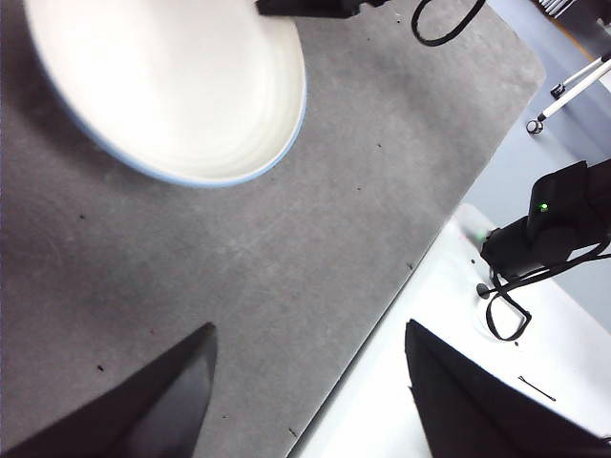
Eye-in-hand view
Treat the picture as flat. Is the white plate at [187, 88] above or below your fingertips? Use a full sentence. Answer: The white plate at [187, 88] appears above the fingertips in the picture.
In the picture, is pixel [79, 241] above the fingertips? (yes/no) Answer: Yes.
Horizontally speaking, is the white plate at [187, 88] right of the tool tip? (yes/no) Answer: no
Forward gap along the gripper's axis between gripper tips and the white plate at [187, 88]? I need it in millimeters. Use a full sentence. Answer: The approach depth from the fingertips to the white plate at [187, 88] is about 243 millimeters.
